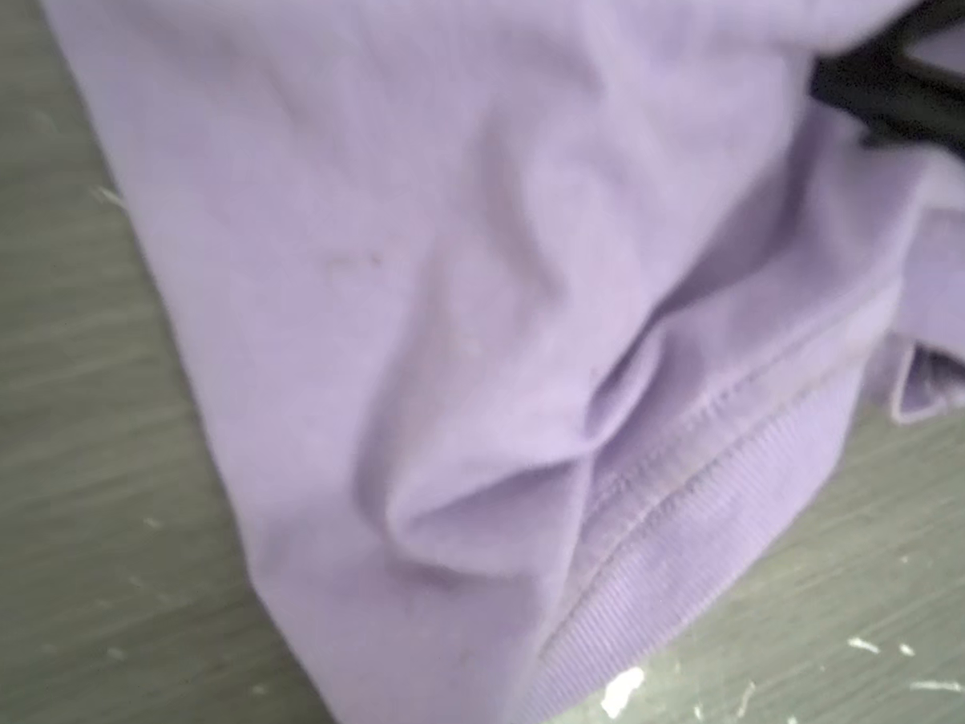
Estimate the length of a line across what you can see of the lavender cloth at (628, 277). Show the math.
Real size: about 14.3 cm
Edge pixels: (206, 430), (954, 159)
Size in pixels = sqrt((954 - 206)^2 + (430 - 159)^2) = 796 px
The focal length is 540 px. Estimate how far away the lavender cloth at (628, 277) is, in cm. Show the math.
Depth = focal length * real size / size in pixels = 540 * 14.3 / 796 = 9.7 cm
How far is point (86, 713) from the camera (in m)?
0.091
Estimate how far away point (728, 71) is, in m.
0.099
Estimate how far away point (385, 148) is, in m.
0.091
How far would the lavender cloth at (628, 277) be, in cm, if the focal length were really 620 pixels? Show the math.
Depth = focal length * real size / size in pixels = 620 * 14.3 / 796 = 11.1 cm
